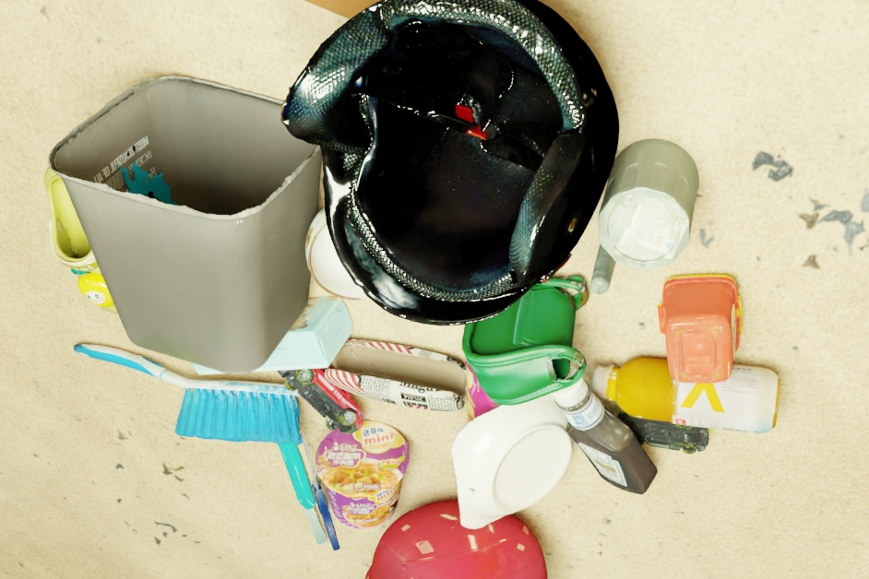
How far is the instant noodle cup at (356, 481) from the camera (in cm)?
103.7
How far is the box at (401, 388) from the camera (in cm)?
95.3
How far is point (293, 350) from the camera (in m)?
0.925
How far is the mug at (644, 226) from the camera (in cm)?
76.1
